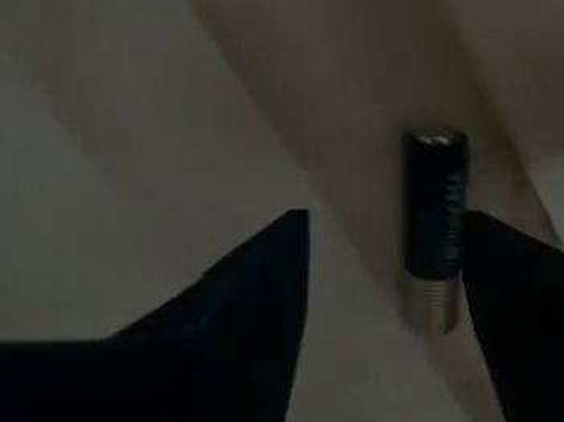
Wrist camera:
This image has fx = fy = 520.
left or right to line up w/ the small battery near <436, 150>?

Easy: right.

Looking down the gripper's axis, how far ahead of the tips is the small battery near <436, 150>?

0.8 centimetres forward.

